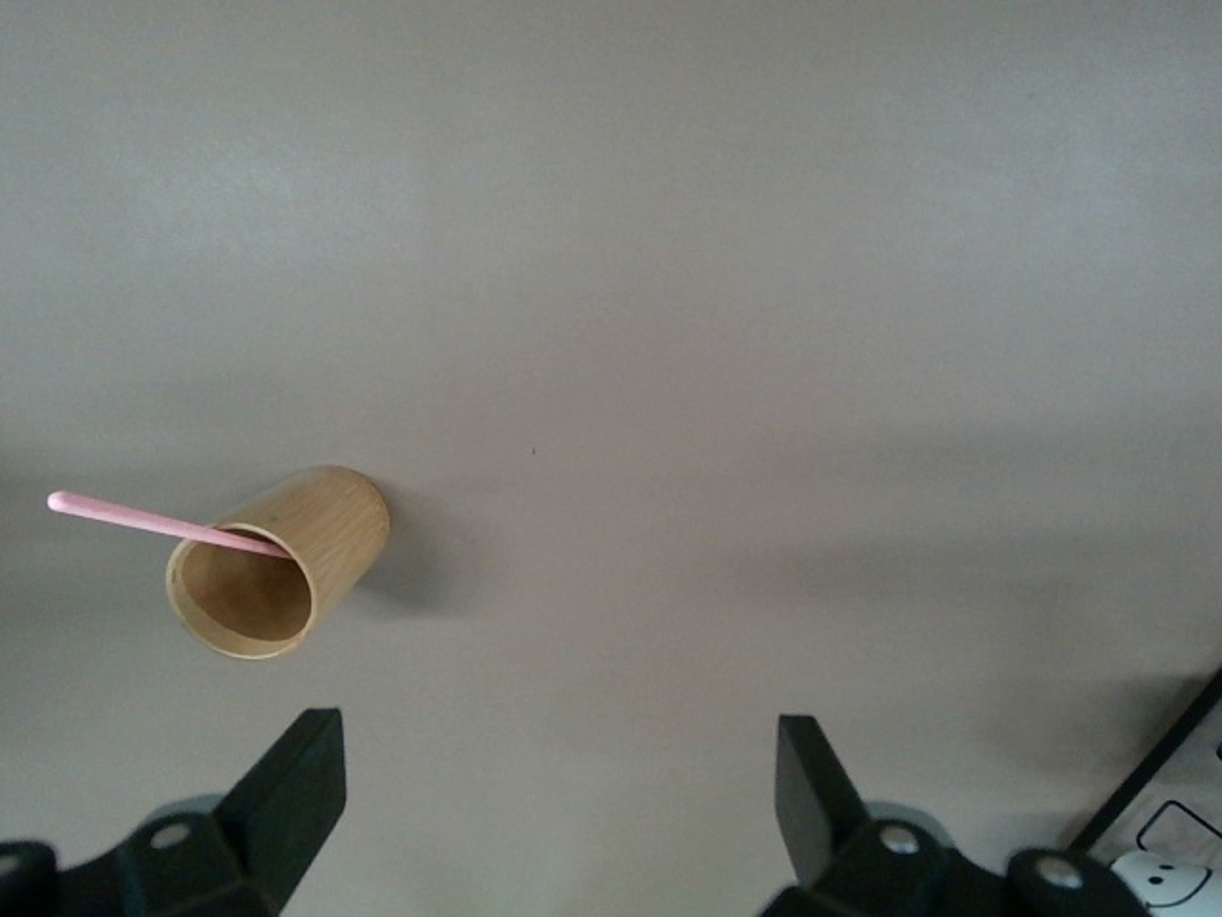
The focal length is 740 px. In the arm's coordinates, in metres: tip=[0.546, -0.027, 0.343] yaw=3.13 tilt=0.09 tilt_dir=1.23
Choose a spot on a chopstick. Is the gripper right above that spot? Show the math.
Chopstick: pixel (163, 522)
Spot straight below the gripper: (608, 448)
Gap right in the image ~ -0.209 m
Gap up in the image ~ -0.003 m
Image right, in the arm's axes = (cos(yaw), sin(yaw)) = (cos(3.13), sin(3.13)) = (-1.000, 0.012)
Image up, in the arm's axes = (-sin(yaw), cos(yaw)) = (-0.012, -1.000)
Move = gap right * image right + gap up * image up = -0.209 * (-1.000, 0.012) + (-0.003) * (-0.012, -1.000) = (0.209, 0.000) m
New position = tip + move = (0.546, -0.027) + (0.209, 0.000) = (0.755, -0.027) m
Distance to move = sqrt(0.209**2 + 0.000**2) = 0.209 m
Lined up (within 0.02 m)? 0.209 >= 0.02, so no
